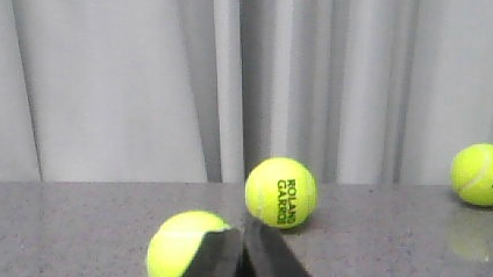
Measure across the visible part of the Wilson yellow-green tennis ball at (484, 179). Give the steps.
True size ≈ 6.4 cm
Opposite edges: (484, 143), (484, 205)
Size in the image = 205 − 143 = 62 px
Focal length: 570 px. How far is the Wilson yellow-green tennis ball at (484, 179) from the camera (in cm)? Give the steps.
Distance = focal length × true size ÷ size in the image = 570 × 6.4 ÷ 62 = 58.8 cm
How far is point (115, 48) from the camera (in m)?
0.644
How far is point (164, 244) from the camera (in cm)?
38.7
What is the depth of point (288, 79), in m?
0.648
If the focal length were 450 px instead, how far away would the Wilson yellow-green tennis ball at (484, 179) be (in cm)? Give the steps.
Distance = focal length × true size ÷ size in the image = 450 × 6.4 ÷ 62 = 46.5 cm
